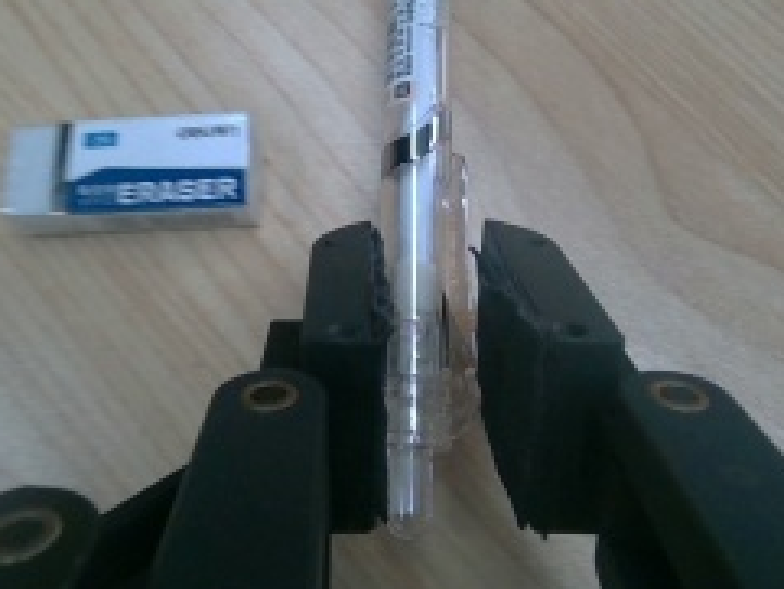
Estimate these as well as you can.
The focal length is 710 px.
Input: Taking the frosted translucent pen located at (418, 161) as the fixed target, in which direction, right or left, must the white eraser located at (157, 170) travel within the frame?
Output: Right
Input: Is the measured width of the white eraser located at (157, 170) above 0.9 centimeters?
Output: Yes
